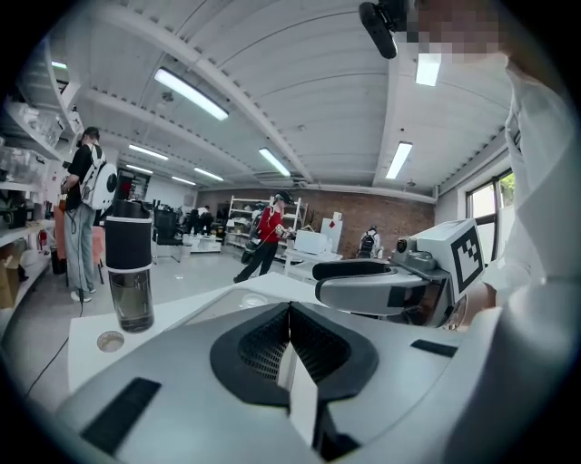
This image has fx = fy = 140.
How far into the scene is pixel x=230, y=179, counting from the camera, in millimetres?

Roughly 5071 millimetres from the viewpoint.

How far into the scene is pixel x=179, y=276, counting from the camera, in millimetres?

Roughly 1842 millimetres from the viewpoint.

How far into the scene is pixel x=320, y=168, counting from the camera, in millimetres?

Roughly 3667 millimetres from the viewpoint.

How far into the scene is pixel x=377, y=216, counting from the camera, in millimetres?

Roughly 3600 millimetres from the viewpoint.

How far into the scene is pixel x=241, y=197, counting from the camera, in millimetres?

Roughly 5128 millimetres from the viewpoint.

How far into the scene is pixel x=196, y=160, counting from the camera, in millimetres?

Roughly 4124 millimetres from the viewpoint.

